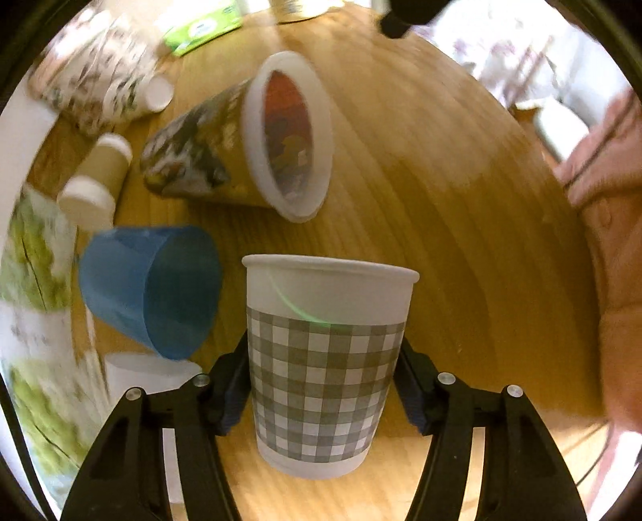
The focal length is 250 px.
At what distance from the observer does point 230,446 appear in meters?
0.119

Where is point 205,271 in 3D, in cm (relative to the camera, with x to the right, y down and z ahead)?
(-6.2, 0.2, 12.3)

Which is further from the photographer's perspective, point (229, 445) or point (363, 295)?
point (229, 445)

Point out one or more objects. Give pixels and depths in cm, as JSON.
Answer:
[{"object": "translucent white cup", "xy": [148, 377], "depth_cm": 13.4}, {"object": "grey-and-white checked paper cup", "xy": [325, 368], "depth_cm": 6.6}]

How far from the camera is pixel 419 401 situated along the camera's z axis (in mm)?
70

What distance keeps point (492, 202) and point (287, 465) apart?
0.188 m

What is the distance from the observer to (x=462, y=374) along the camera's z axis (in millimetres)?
115

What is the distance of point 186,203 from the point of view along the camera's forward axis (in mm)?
164

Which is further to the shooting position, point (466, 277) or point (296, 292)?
point (466, 277)

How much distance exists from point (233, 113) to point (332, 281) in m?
0.074

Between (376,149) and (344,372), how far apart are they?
0.146 metres

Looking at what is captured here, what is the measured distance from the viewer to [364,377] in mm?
69

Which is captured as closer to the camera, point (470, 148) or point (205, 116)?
point (205, 116)

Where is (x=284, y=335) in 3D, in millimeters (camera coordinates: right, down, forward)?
(-10, 19, 68)

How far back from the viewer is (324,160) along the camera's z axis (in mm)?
135

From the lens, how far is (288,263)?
0.067 meters

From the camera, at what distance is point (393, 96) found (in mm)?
165

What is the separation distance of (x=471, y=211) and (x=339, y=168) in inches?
3.60
